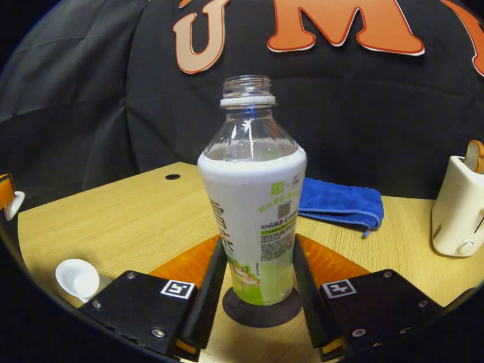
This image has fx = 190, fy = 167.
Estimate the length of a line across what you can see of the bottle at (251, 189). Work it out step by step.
Physical size ≈ 4.7 cm
Opposite edges: (204, 185), (300, 194)
Size in the image = √((300 - 204)² + (194 - 185)²) = 96 px
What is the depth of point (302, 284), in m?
0.081
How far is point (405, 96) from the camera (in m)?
0.257
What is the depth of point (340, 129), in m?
0.362
